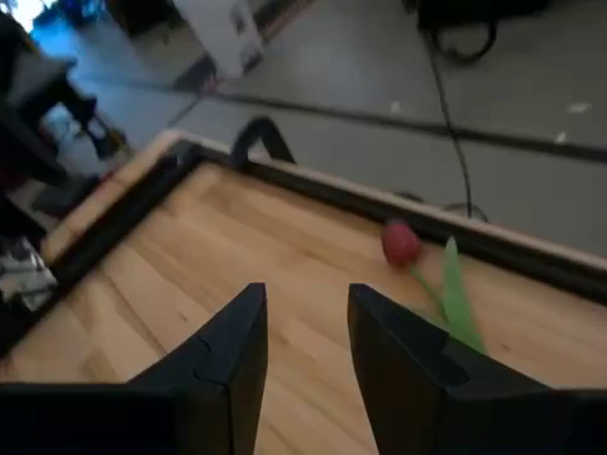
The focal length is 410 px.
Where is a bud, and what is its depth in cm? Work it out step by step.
Pixel: (401, 243)
Edges: (387, 225), (412, 263)
Size in the image = sqrt((412 - 387)^2 + (263 - 225)^2) = 45 px
True size: about 4.2 cm
Distance = focal length * true size / size in the image = 410 * 4.2 / 45 = 38.3 cm
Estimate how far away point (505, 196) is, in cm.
137.9
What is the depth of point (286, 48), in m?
2.855
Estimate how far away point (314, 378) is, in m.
0.359
